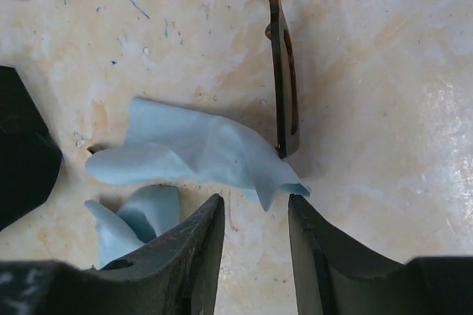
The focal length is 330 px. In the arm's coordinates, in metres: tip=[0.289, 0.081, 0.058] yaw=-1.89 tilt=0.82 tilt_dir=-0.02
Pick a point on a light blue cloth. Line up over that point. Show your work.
Light blue cloth: pixel (149, 213)
Where the gripper would land: (258, 199)
Gap right in the picture ≈ -0.085 m
Gap up in the picture ≈ -0.023 m
Picture right, in the arm's axes = (cos(yaw), sin(yaw)) = (cos(-1.89), sin(-1.89)) = (-0.314, -0.949)
Picture up, in the arm's axes = (-sin(yaw), cos(yaw)) = (0.949, -0.314)
Move = gap right × picture right + gap up × picture up = -0.085 × (-0.314, -0.949) + (-0.023) × (0.949, -0.314) = (0.005, 0.088) m
Target = tip + move = (0.289, 0.081) + (0.005, 0.088) = (0.294, 0.169) m
Length of the move = √(0.005² + 0.088²) = 0.088 m
Lined up before moving (within 0.02 m)? 0.088 ≥ 0.02, so no
